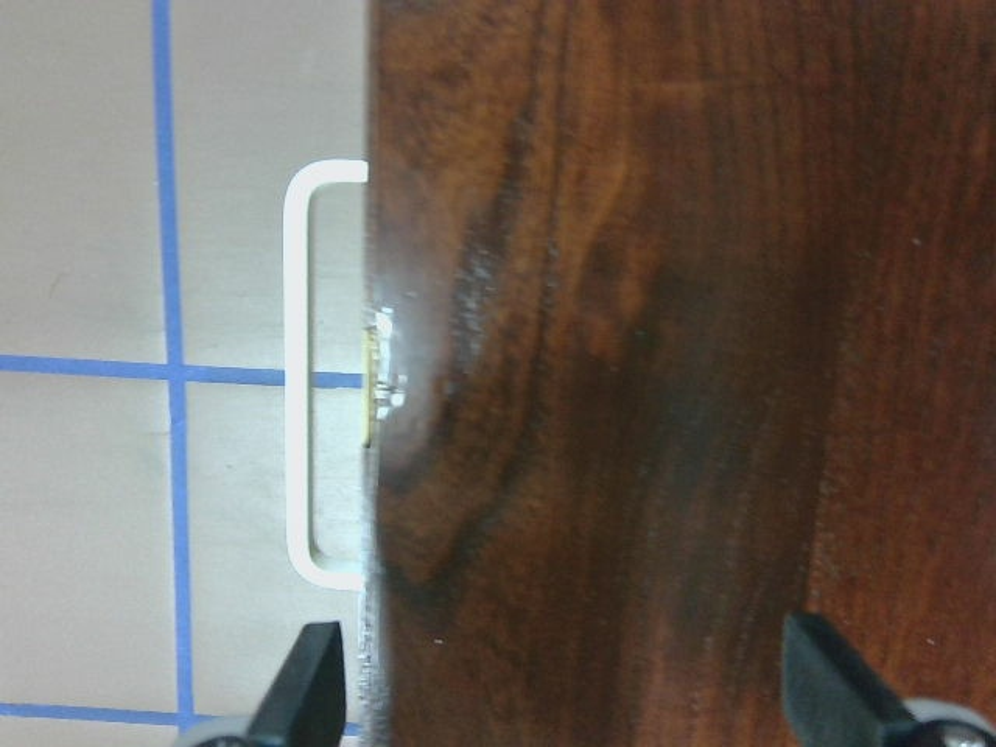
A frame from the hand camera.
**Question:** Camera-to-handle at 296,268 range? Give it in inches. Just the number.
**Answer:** 17.1

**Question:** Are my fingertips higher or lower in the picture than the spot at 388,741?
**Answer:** higher

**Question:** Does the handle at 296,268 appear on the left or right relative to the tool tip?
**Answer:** left

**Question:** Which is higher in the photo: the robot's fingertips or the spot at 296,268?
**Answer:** the spot at 296,268

